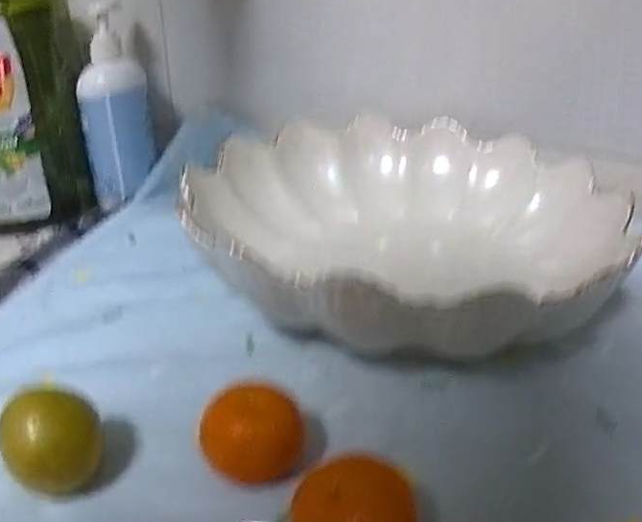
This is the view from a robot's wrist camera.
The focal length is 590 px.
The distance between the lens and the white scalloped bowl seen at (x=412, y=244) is 16.5 inches.
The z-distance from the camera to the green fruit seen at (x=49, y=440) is 8.3 inches.
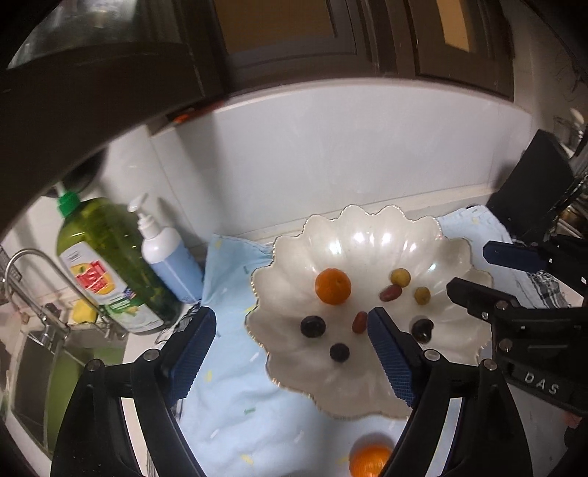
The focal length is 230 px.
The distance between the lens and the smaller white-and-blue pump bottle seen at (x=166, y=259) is 10.3 inches.
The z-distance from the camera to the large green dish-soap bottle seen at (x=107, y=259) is 8.0 inches.
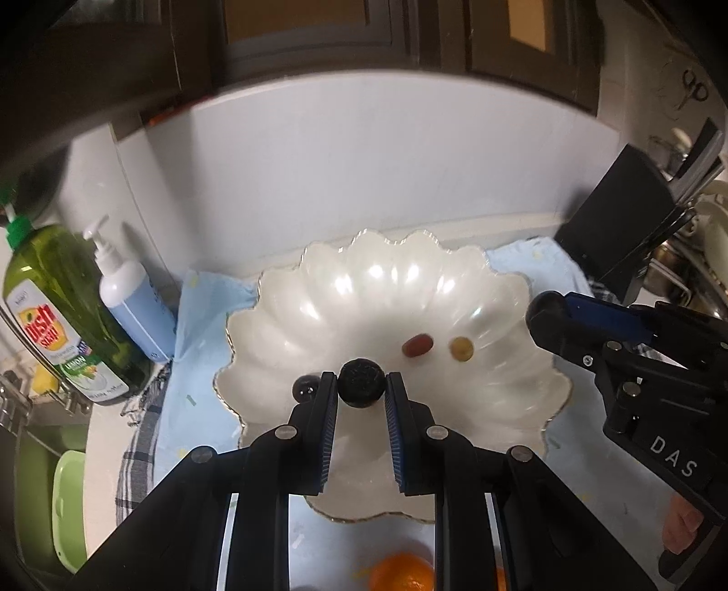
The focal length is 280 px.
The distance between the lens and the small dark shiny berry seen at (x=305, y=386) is 8.8 inches.
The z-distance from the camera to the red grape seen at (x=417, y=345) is 10.1 inches.
